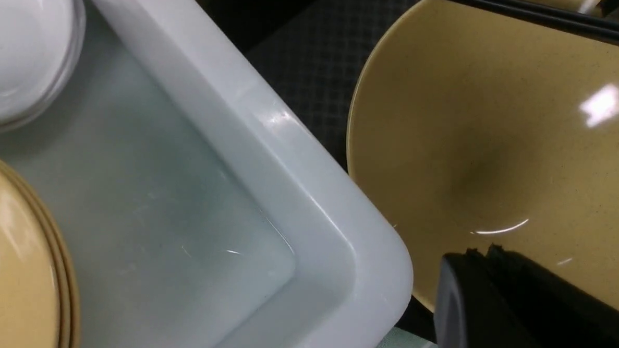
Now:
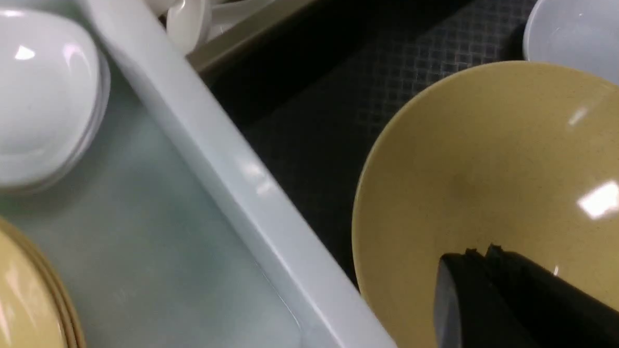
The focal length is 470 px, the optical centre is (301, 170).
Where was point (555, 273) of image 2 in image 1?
[550, 192]
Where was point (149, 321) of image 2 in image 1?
[144, 261]
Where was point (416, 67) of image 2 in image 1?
out of view
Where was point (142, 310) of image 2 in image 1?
[136, 250]
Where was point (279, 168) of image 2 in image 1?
hidden
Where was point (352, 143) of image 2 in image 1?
[341, 74]
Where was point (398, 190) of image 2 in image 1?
[391, 114]
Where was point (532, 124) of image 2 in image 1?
[525, 41]
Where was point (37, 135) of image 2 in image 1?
[11, 75]
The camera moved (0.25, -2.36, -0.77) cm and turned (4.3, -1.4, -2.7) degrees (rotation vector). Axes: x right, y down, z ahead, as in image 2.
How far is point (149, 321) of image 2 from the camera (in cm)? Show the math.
Match in image 1: (144, 261)
Lens distortion: small
Corrected for the turn = (144, 261) rotated by (-4.3, 1.4, 2.7) degrees = (149, 290)
Parallax in y = 290 - 321 = -31 px
Pixels from centre = 290 - 170 = 120 px
Depth = (focal length * move down - pixels from centre * move ahead) / parallax = (470 * (-2.36) - 120 * (-0.77)) / (-31) = (-1109.2 - (-92.4)) / (-31) = -1016.8 / (-31) = 32.8 cm
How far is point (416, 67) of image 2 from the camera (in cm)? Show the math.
Match in image 1: out of view, so can't triangulate
Estimated depth: about 39.5 cm
